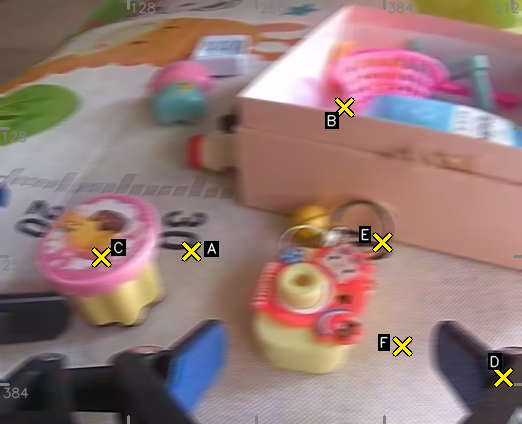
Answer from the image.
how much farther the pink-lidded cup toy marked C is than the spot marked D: 10 cm
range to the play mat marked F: 18 cm
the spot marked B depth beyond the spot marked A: 10 cm
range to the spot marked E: 23 cm
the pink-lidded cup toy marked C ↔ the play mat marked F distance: 13 cm
